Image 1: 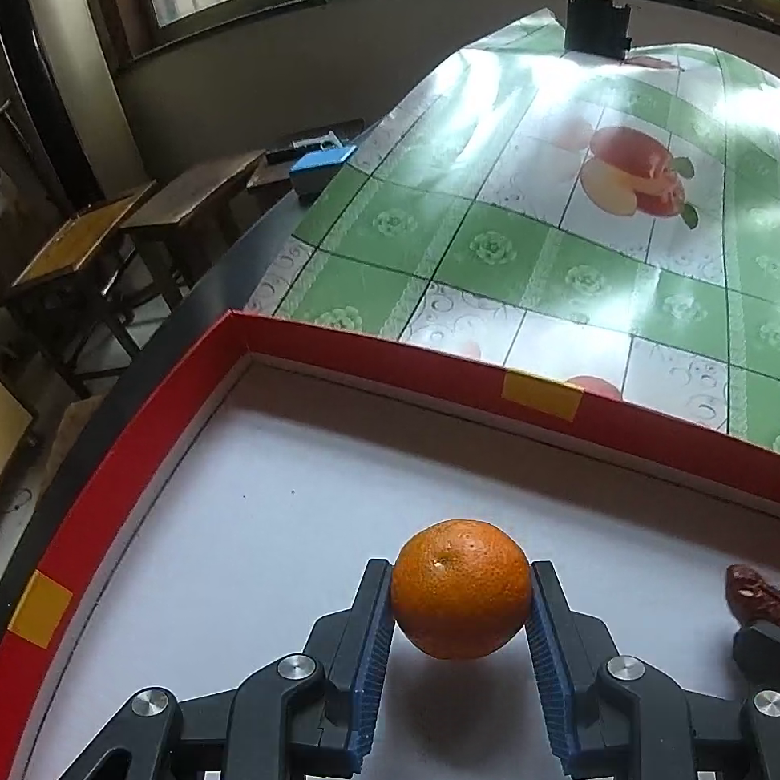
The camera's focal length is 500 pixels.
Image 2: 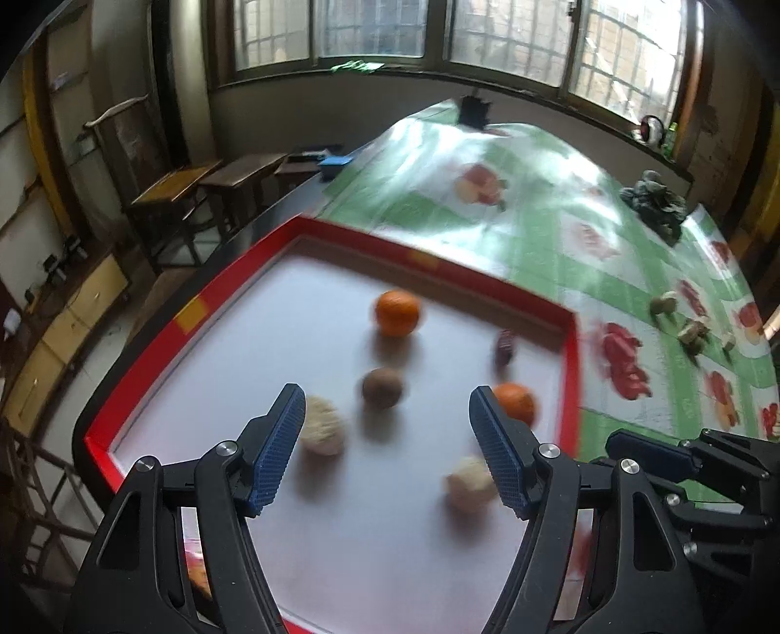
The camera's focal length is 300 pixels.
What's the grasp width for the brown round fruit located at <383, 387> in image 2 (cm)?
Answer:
2.3 cm
